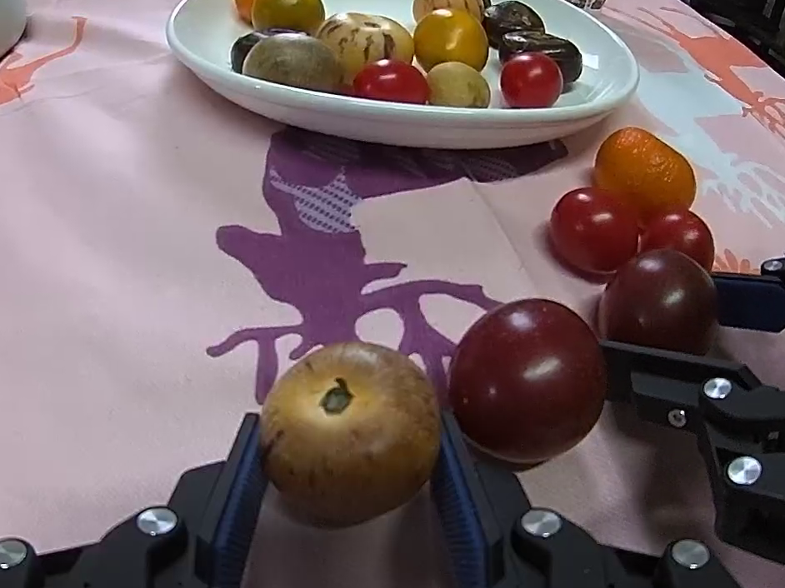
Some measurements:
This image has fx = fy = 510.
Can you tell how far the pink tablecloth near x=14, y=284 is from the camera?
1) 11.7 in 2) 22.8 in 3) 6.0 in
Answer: 3
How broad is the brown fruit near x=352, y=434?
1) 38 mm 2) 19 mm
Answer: 1
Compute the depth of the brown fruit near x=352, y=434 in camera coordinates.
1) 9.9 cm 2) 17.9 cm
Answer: 1
